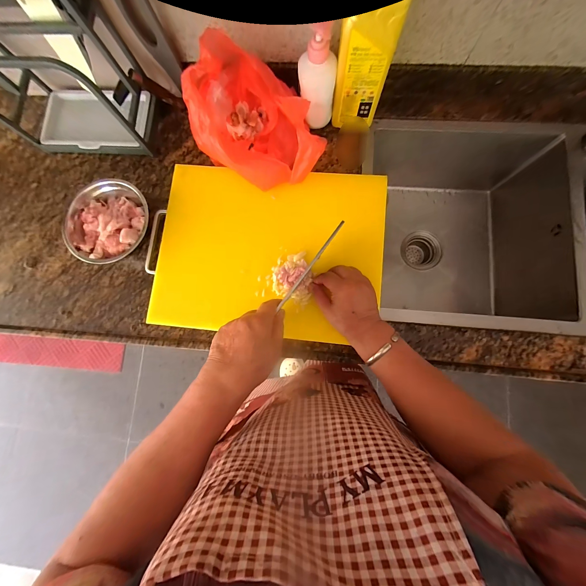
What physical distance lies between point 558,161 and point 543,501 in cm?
64.1

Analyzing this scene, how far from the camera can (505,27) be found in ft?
1.337

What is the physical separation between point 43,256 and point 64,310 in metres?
0.171

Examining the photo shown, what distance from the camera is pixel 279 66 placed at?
51.1 cm

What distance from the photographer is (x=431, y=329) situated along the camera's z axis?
471mm

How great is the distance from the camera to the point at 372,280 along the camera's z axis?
467 mm

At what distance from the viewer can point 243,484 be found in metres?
0.203

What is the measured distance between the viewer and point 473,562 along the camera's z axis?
14.1 cm

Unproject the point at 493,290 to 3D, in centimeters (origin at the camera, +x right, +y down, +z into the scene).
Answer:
(53.6, -0.6, 66.3)

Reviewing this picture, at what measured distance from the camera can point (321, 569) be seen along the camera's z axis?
0.145 metres

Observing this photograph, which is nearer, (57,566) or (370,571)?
(370,571)

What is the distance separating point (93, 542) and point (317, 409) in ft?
0.794

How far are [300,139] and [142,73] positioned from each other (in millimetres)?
411

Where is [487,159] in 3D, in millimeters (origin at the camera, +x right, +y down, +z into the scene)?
(495, -340, 631)

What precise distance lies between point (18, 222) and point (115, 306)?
1.332ft

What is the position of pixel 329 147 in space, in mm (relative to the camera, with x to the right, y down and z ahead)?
(78, -314, 537)

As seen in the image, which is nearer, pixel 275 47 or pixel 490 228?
pixel 275 47

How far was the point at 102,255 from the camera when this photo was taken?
20.39 inches

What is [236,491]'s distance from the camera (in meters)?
0.194

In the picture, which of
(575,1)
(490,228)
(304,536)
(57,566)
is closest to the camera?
(304,536)

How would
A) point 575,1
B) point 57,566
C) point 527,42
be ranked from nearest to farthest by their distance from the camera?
point 57,566, point 575,1, point 527,42

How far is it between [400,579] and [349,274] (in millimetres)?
329

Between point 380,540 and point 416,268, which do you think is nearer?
point 380,540
